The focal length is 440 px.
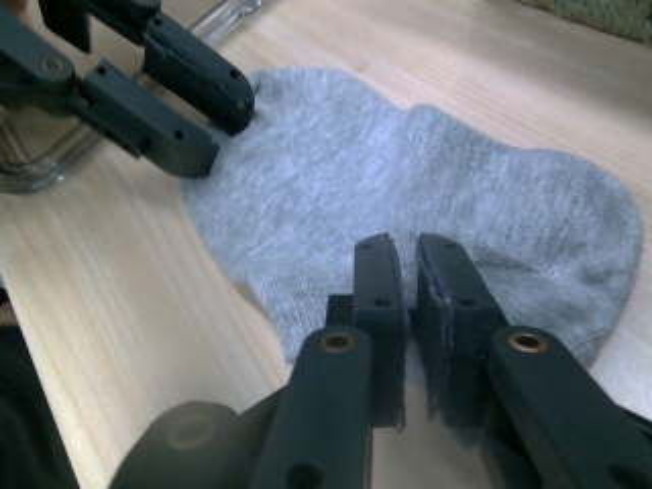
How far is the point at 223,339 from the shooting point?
0.131 m

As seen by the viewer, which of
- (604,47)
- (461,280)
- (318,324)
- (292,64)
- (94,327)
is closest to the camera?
(461,280)

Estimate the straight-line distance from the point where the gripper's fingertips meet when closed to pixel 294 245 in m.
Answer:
0.029

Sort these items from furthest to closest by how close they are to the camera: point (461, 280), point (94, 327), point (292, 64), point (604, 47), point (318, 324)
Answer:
point (292, 64) → point (94, 327) → point (604, 47) → point (318, 324) → point (461, 280)

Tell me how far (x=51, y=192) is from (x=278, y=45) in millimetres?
112

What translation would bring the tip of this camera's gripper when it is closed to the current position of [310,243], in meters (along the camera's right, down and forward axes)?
(-0.023, -0.006, 0.006)

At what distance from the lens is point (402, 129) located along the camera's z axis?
0.125m

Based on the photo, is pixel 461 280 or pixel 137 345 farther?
pixel 137 345

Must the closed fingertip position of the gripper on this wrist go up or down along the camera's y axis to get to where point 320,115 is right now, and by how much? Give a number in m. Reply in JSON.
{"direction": "up", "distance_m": 0.048}

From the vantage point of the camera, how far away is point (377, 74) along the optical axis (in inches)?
6.13

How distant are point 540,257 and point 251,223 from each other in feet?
0.254

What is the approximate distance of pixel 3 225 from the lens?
0.640 feet

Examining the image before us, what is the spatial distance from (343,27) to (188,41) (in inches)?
2.44

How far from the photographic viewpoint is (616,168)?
0.108 meters

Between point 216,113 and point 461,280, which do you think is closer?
point 461,280

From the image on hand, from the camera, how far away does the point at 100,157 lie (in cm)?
19.3

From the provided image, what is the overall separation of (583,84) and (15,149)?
0.233 m

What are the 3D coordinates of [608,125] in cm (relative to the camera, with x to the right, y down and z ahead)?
(7.7, -3.3, 11.4)

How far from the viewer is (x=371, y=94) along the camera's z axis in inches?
5.66

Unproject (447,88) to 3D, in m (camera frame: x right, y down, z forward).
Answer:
(0.040, -0.051, 0.141)

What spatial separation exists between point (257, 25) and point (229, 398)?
156 millimetres

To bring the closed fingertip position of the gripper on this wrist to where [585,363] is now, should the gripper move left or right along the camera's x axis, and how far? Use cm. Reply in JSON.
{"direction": "right", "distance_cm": 3.0}

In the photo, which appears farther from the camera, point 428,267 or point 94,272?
point 94,272

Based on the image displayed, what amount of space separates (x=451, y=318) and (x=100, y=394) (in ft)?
0.380

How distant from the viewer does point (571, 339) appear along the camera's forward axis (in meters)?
0.079

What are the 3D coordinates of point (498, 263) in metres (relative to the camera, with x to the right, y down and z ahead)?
(0.037, 0.004, 0.091)

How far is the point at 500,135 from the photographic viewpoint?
0.413ft
